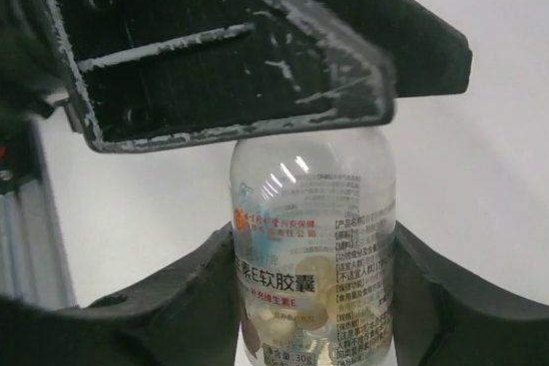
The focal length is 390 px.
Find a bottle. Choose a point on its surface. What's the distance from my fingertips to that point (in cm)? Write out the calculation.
Where the fingertips would meet: pixel (317, 227), depth ≈ 14.9 cm
Bottle: pixel (314, 193), depth ≈ 10.1 cm
Ahead = object depth - fingertip depth = 10.1 - 14.9 = -4.8 cm
Right of the fingertips ≈ 0.0 cm
Down from the fingertips ≈ -1.5 cm
Straight-line distance = sqrt(ahead^2 + right^2 + down^2) = sqrt((-4.8)^2 + 0.0^2 + (-1.5)^2) = 5.0 cm
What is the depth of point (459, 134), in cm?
42.3
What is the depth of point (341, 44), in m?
0.075
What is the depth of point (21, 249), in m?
0.437
